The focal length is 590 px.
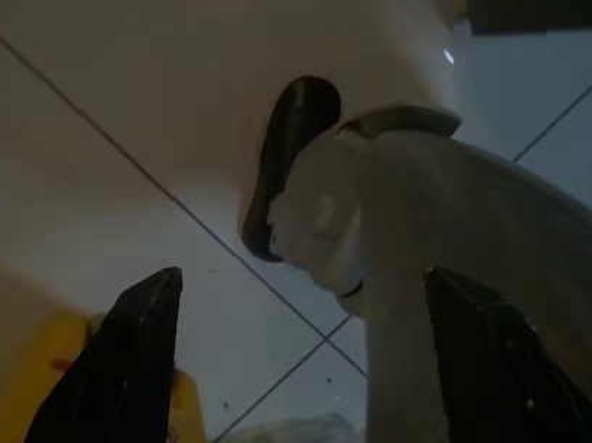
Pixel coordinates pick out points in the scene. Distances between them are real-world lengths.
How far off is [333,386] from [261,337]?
103 millimetres

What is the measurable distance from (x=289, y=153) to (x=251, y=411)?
0.288 metres

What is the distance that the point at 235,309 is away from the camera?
61.2 centimetres

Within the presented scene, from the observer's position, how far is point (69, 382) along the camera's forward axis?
0.260 feet

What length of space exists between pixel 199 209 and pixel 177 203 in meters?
0.022

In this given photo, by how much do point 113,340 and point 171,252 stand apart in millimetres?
506

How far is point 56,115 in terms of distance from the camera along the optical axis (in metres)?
0.526

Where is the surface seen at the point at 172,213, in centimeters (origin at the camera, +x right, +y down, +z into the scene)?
(-12.2, -0.8, 57.2)

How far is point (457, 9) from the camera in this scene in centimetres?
57.6

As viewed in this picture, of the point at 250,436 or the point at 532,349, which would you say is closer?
the point at 532,349

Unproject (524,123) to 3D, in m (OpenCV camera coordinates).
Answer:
(0.239, -0.103, 0.625)

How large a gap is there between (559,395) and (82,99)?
0.522 m

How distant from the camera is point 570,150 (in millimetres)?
649

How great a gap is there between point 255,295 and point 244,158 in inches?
5.72

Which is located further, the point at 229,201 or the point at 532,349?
the point at 229,201

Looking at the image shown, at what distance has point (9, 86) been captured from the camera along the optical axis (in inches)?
20.12

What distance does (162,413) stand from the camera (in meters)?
0.095

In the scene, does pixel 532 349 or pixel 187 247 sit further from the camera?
pixel 187 247

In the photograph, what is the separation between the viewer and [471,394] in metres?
0.095

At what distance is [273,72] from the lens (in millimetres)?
556

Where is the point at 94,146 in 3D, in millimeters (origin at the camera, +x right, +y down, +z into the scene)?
(-190, -70, 540)
